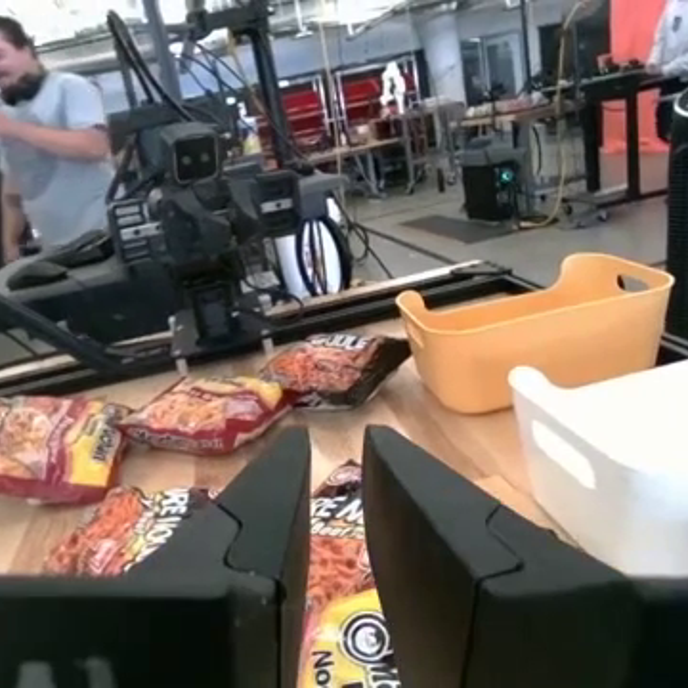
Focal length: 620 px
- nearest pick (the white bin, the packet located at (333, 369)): white bin
